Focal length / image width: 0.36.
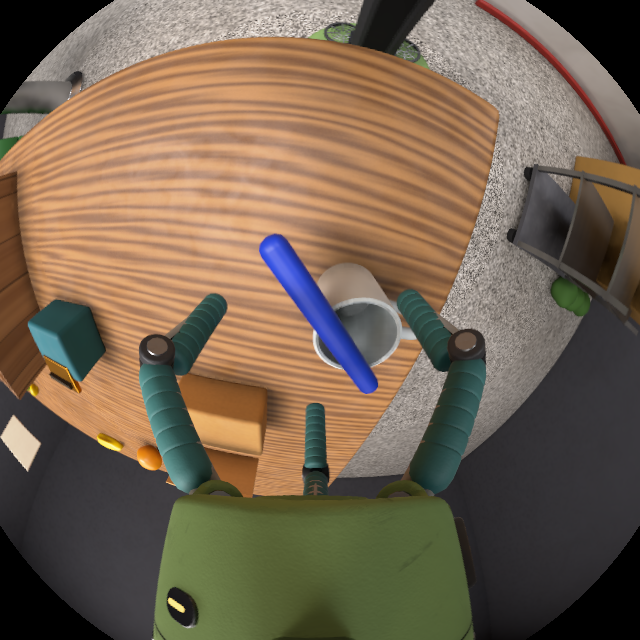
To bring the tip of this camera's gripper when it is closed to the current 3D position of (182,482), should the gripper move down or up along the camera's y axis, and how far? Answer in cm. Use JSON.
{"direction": "down", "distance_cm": 2.8}

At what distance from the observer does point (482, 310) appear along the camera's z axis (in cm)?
124.6

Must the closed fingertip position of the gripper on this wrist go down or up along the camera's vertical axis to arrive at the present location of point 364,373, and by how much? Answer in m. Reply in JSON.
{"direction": "down", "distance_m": 0.027}

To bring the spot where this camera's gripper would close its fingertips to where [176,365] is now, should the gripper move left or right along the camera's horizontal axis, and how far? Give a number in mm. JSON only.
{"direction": "left", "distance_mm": 49}

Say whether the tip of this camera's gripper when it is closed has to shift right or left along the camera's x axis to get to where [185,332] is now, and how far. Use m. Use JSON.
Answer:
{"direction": "left", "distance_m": 0.048}

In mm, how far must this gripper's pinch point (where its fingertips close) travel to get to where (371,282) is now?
88

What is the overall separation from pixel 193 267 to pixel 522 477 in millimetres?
3657

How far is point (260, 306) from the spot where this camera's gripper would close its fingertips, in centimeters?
14.3

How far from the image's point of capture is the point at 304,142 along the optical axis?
0.163 meters

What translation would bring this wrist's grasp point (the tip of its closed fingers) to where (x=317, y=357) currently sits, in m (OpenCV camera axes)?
(0.001, 0.035, 0.168)

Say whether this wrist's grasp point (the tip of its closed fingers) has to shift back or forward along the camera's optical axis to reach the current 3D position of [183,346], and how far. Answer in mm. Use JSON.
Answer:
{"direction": "back", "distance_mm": 56}

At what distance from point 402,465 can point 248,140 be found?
136.60 inches

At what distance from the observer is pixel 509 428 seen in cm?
211.4

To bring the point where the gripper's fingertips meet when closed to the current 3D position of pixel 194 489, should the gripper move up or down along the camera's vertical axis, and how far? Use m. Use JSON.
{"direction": "down", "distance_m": 0.030}

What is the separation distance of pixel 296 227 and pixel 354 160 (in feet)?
0.281

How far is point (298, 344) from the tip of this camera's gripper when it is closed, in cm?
15.8

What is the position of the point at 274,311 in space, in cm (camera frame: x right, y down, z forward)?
(-5.2, -1.0, 25.8)

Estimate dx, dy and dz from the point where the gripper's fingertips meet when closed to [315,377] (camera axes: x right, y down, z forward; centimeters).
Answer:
(-0.2, 6.7, 18.9)

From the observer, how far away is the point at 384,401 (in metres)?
0.355

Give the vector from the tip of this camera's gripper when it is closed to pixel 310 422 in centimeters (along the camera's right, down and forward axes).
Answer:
(-0.2, 5.4, 1.3)
